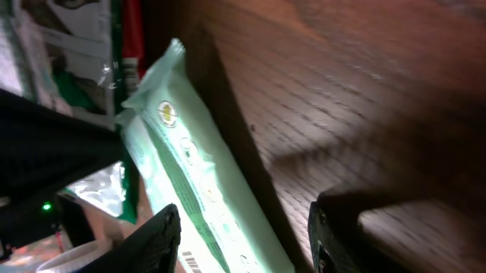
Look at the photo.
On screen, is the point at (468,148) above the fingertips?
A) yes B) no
A)
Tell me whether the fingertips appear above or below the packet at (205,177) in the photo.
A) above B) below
B)
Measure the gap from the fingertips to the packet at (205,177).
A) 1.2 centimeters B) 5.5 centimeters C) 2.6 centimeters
C)
